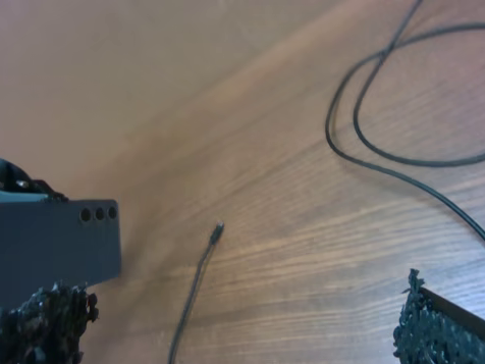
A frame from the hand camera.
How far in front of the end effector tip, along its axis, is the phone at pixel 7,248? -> 11.7 cm
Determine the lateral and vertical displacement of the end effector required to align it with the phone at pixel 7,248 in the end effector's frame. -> 16.8 cm to the left and 6.7 cm down
